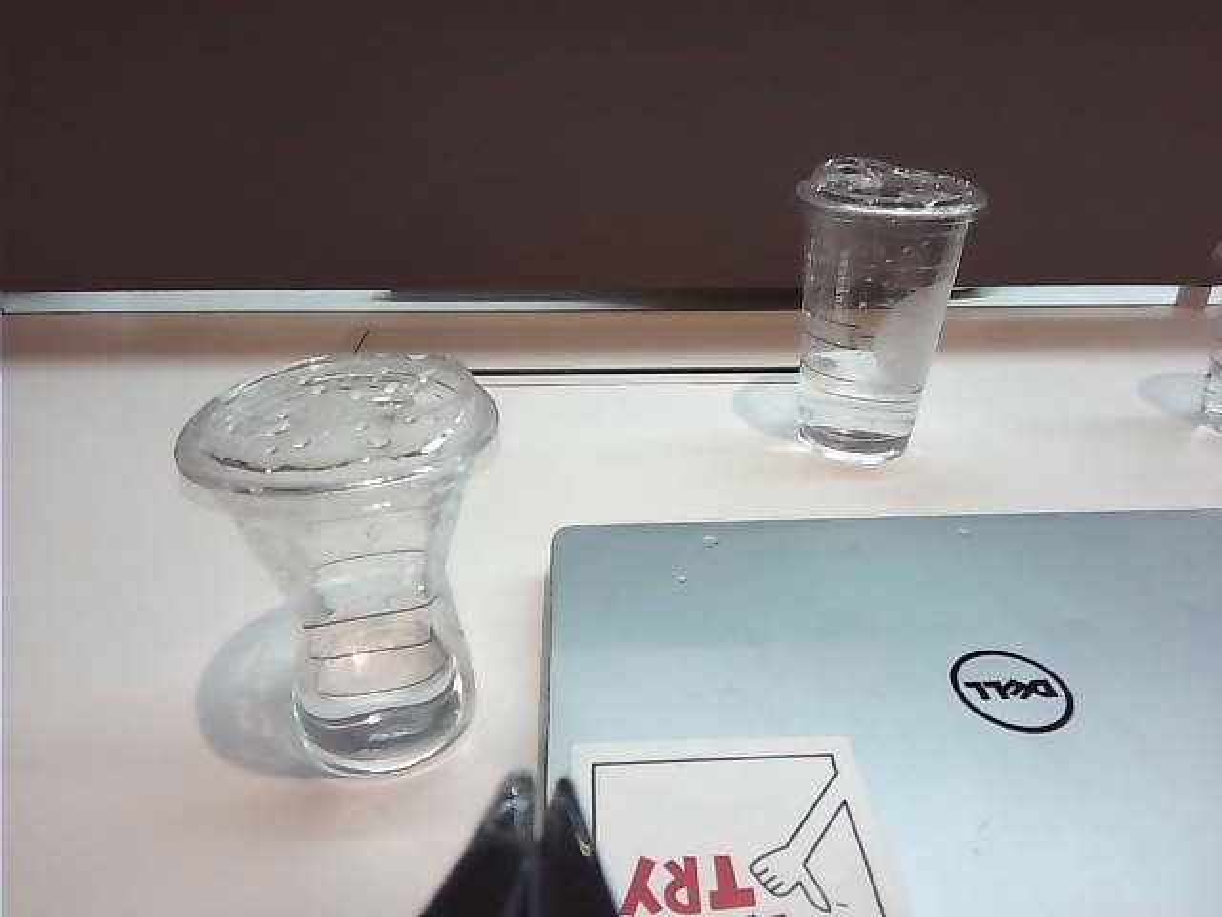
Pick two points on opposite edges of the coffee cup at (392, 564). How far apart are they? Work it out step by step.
Actual span ≈ 14.1 cm
Opposite edges: (304, 361), (463, 727)
Span in the image = √((463 - 304)² + (727 - 361)²) = 399 px
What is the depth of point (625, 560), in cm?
37.3
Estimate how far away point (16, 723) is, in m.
0.32
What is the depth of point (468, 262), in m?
0.70
